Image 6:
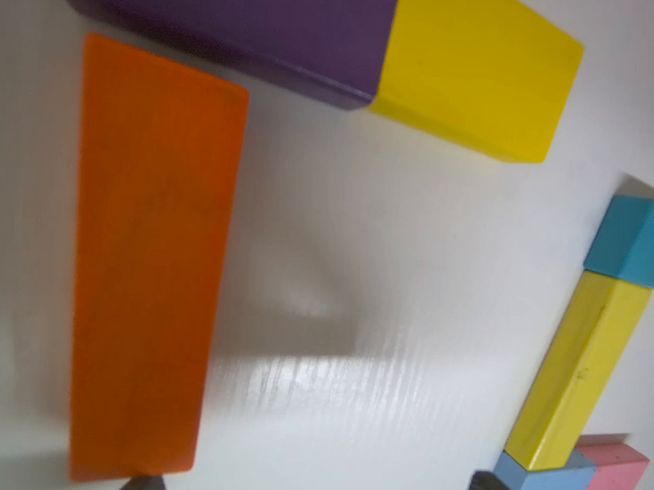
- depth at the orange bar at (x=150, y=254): 2.9 inches
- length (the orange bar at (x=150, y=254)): 3.5 inches
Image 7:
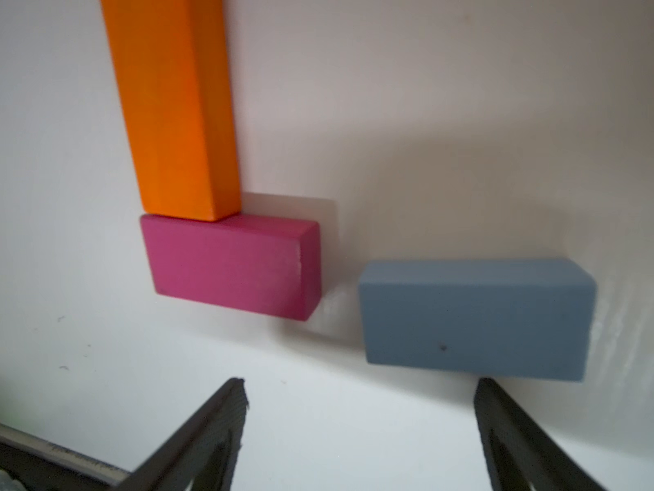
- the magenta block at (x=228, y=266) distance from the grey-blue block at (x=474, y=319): 3.1 inches
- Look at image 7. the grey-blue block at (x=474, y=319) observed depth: 3.0 inches
